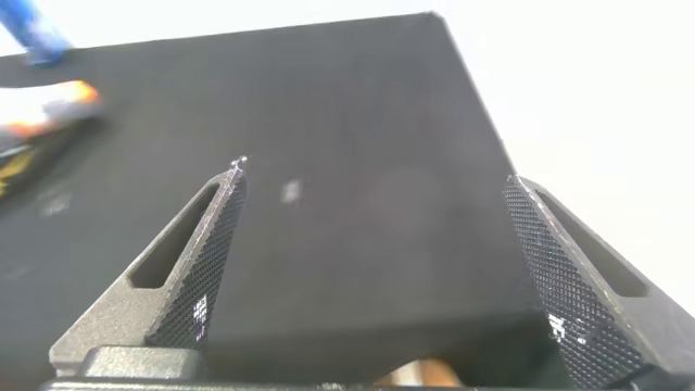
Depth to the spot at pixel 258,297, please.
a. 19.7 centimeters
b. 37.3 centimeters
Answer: b. 37.3 centimeters
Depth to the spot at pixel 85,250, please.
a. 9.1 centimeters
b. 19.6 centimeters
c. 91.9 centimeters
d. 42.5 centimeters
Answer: d. 42.5 centimeters
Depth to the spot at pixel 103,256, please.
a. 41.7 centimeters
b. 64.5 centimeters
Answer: a. 41.7 centimeters
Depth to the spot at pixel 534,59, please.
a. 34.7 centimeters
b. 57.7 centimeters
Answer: b. 57.7 centimeters
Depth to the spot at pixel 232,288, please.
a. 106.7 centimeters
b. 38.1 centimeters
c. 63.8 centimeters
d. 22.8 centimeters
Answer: b. 38.1 centimeters
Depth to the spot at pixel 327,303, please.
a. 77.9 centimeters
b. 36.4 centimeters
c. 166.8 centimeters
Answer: b. 36.4 centimeters
